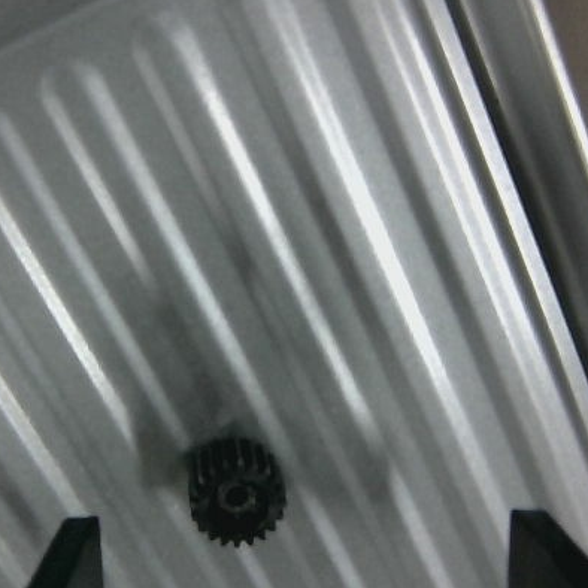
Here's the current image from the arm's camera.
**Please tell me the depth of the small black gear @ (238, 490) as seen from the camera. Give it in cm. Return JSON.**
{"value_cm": 15.5}

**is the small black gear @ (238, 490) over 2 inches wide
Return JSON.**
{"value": false}

